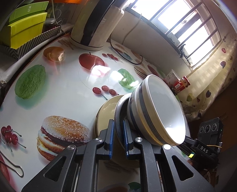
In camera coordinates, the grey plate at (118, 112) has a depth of 0.130 m.
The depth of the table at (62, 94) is 0.152 m.
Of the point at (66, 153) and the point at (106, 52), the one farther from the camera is the point at (106, 52).
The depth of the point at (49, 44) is 0.184 m.
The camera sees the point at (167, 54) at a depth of 0.514 m.
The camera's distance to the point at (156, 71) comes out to 0.542 m.
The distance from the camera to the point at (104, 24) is 0.203 m.
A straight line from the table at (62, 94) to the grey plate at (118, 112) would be 0.113 m long.
